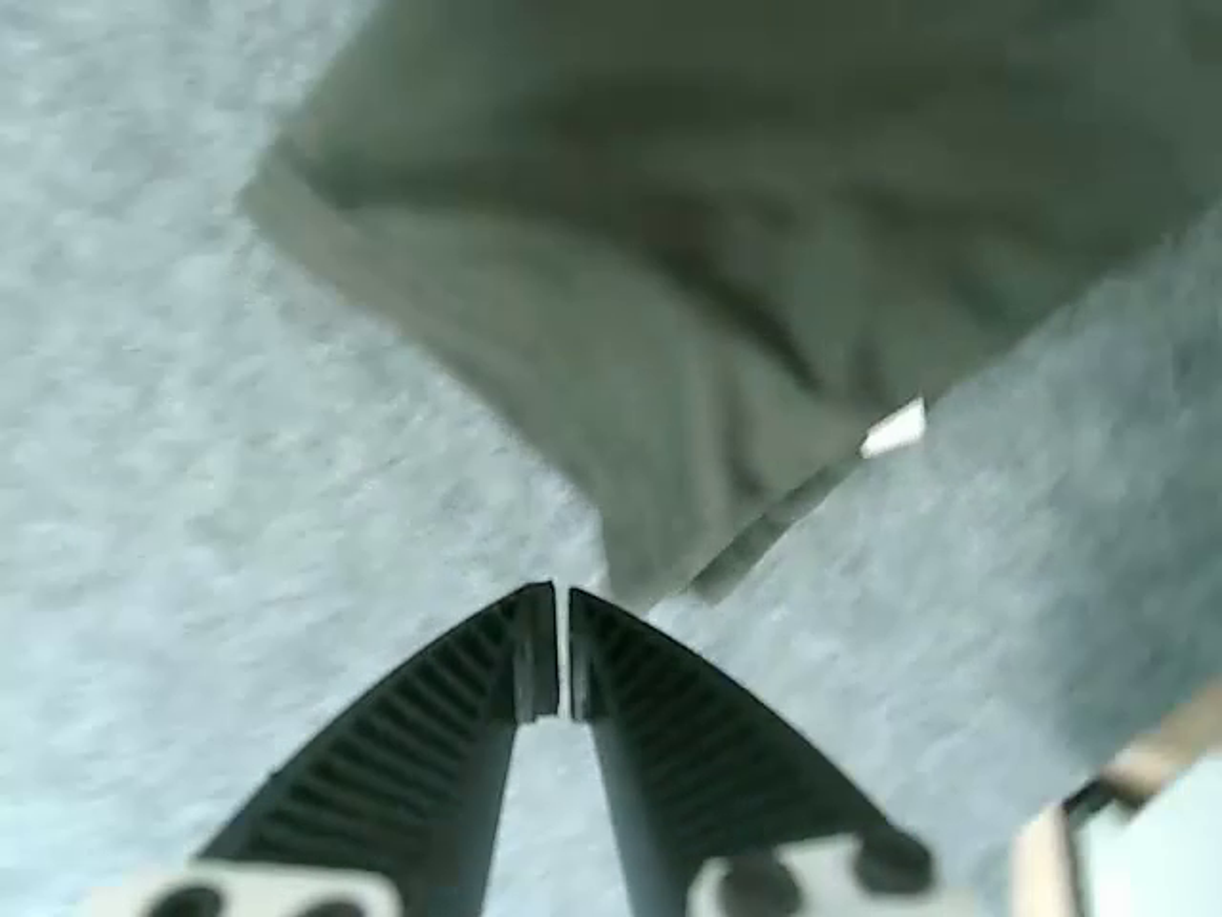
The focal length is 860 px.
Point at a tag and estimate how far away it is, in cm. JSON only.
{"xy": [892, 430], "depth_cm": 21.1}
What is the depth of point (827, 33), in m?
0.189
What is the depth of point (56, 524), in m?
0.249
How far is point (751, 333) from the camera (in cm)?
20.9
